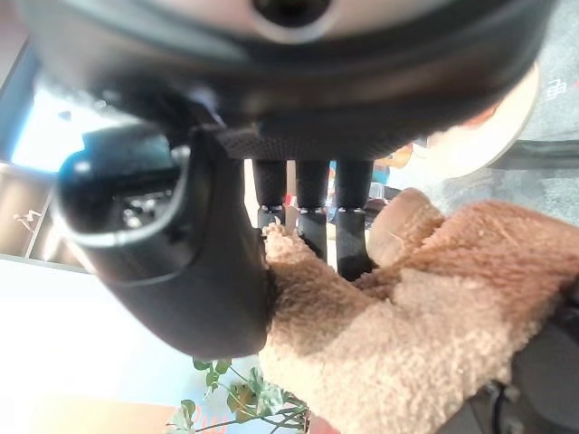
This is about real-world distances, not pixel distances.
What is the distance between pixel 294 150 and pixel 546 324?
8.6 cm

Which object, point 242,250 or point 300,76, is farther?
point 242,250

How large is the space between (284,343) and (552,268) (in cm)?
8.5

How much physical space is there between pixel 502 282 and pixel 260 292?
0.076 metres

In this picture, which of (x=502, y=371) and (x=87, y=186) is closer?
(x=87, y=186)

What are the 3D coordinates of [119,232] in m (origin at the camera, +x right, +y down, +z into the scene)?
(-0.032, 0.001, 0.051)

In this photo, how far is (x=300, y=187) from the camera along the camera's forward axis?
0.138m

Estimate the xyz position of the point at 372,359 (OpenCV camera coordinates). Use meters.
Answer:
(0.025, 0.040, 0.081)

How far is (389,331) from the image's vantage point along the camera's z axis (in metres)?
0.082

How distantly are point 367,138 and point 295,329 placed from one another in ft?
0.192

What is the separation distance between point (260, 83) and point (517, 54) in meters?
0.044

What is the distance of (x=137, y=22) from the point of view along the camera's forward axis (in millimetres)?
40

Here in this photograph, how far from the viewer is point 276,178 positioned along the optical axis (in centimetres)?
13.4

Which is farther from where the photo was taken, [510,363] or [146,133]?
[510,363]

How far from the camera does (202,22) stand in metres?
0.041

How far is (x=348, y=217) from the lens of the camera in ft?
0.479

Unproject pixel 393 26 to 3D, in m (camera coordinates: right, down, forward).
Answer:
(0.016, -0.031, 0.041)

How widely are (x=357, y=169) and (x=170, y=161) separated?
0.098m

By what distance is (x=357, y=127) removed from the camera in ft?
0.175

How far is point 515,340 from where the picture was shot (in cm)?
7.7

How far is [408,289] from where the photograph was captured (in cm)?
8.8
